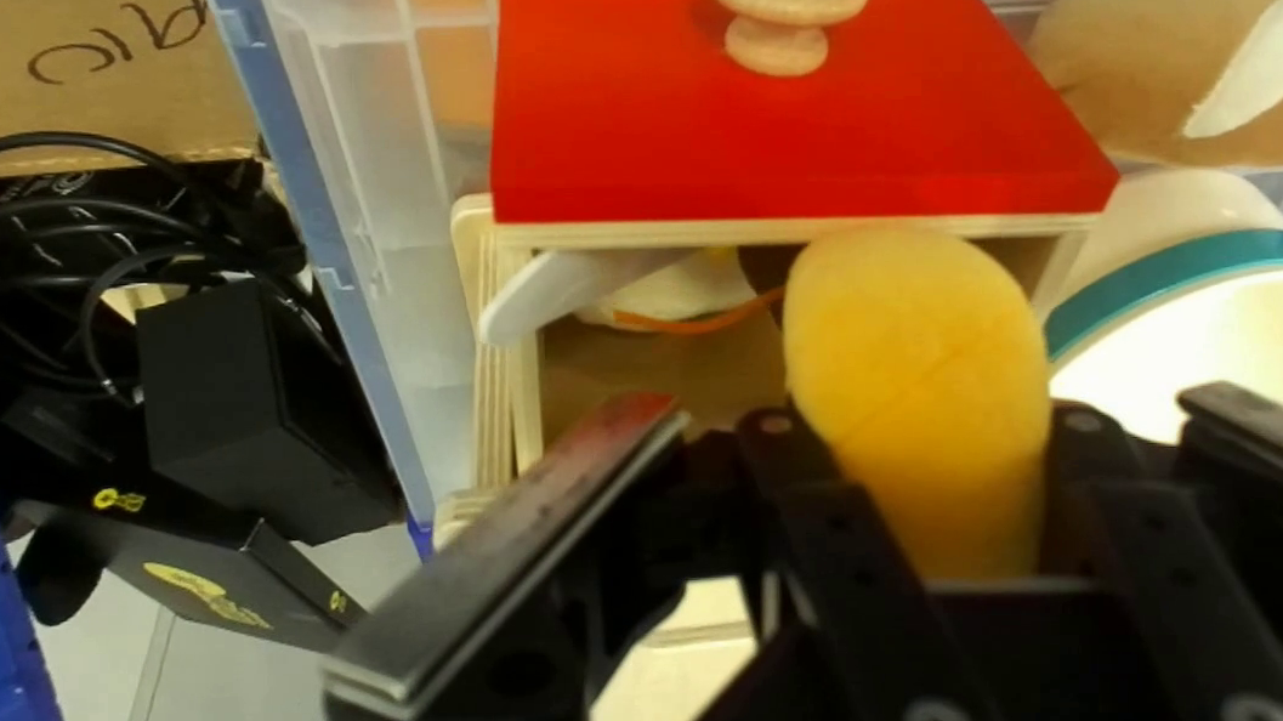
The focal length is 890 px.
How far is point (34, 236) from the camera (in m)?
0.39
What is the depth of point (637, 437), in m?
0.12
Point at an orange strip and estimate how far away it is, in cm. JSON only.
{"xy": [640, 323], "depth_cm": 26.2}
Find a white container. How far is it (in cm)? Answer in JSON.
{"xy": [1207, 299], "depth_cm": 26.3}
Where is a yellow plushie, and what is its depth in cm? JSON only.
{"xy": [915, 353], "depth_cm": 13.0}
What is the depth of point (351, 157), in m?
0.25
